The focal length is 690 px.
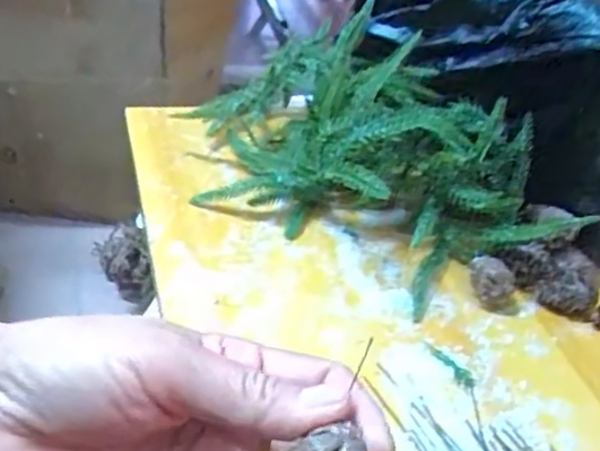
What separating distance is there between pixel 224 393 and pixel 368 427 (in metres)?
0.043

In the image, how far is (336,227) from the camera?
17.90 inches

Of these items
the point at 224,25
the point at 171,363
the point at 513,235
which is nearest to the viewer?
the point at 171,363

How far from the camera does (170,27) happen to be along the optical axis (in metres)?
1.139

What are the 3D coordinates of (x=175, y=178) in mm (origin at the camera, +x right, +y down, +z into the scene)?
(-85, -32, 474)

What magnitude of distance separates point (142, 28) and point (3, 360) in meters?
0.916

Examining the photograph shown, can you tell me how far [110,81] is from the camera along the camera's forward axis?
106.3cm

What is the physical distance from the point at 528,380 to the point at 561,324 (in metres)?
0.056

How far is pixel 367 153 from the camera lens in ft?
1.393

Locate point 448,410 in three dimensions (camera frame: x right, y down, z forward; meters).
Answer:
(0.074, 0.093, 0.347)

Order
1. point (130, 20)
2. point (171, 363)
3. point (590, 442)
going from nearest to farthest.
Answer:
1. point (171, 363)
2. point (590, 442)
3. point (130, 20)

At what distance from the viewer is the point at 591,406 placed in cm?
36.0

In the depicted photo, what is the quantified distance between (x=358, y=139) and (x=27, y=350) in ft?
0.841

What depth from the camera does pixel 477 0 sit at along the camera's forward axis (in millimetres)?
435

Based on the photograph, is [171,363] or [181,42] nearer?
[171,363]

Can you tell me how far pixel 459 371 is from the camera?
0.368 metres

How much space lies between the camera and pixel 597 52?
14.74 inches

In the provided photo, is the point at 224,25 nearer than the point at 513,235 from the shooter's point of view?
No

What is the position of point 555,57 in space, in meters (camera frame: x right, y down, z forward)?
(0.145, -0.095, 0.392)

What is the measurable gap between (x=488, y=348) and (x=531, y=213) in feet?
0.340

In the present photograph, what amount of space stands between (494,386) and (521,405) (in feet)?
0.053

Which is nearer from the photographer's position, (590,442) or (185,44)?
(590,442)

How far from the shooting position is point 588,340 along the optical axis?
0.402 meters
